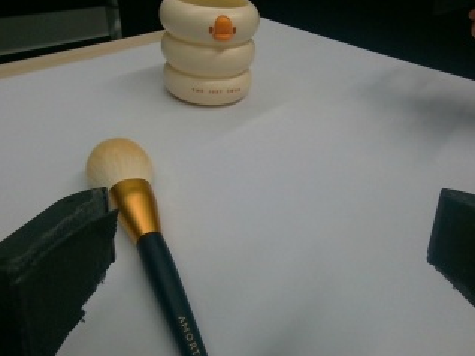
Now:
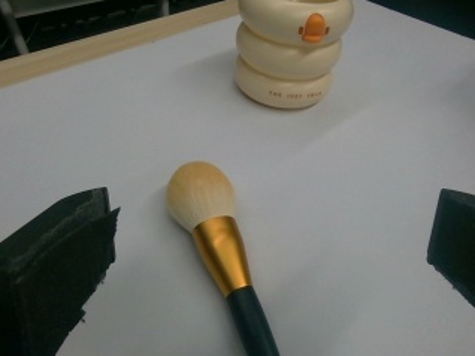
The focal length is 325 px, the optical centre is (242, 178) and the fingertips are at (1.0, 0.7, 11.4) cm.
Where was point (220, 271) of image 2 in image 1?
[130, 222]
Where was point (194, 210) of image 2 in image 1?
[110, 174]
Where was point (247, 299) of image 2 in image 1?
[155, 244]
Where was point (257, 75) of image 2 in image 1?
[182, 76]
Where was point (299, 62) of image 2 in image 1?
[215, 59]
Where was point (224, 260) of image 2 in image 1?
[134, 212]
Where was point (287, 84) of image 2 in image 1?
[208, 82]
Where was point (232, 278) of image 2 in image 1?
[140, 226]
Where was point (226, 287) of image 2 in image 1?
[135, 235]
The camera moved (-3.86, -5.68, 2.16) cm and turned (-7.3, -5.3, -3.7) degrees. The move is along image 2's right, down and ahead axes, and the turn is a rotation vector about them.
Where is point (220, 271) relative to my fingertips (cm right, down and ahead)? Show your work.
Same point in image 1: (130, 222)
Lens distortion: small
With the camera's turn undone = (130, 222) rotated by (7.3, 5.3, 3.7) degrees = (162, 174)
Disparity in y = 174 - 271 = -97 px
Pixels from centre = 174 - 178 = -4 px
Depth = (focal length × move down - pixels from centre × move ahead) / disparity = (325 × (-5.68) - (-4) × 2.16) / (-97) = (-1846 - (-8.64)) / (-97) = -1837.36 / (-97) = 18.9 cm
Right of the camera = (x - centre x) × depth / focal length = (220 - 242) × 18.9 / 325 = -1.3 cm
Down from the camera = (y - centre y) × depth / focal length = (271 - 178) × 18.9 / 325 = 5.4 cm
Offset = (right, down, depth) - fingertips = (-1.3, 5.4, 18.9) - (1.0, 0.7, 11.4) = (-2.3, 4.7, 7.5) cm
If I closed now, would that point be between the fingertips? no
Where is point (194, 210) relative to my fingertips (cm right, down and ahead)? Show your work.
Same point in image 1: (110, 174)
Lens distortion: small
With the camera's turn undone = (110, 174) rotated by (7.3, 5.3, 3.7) degrees = (144, 126)
Disparity in y = 126 - 210 = -84 px
Pixels from centre = 126 - 178 = -52 px
Depth = (focal length × move down - pixels from centre × move ahead) / disparity = (325 × (-5.68) - (-52) × 2.16) / (-84) = (-1846 - (-112.32)) / (-84) = -1733.68 / (-84) = 20.6 cm
Right of the camera = (x - centre x) × depth / focal length = (194 - 242) × 20.6 / 325 = -3.0 cm
Down from the camera = (y - centre y) × depth / focal length = (210 - 178) × 20.6 / 325 = 2.0 cm
Offset = (right, down, depth) - fingertips = (-3.0, 2.0, 20.6) - (1.0, 0.7, 11.4) = (-4.0, 1.3, 9.2) cm
If I closed now, would that point be between the fingertips? no
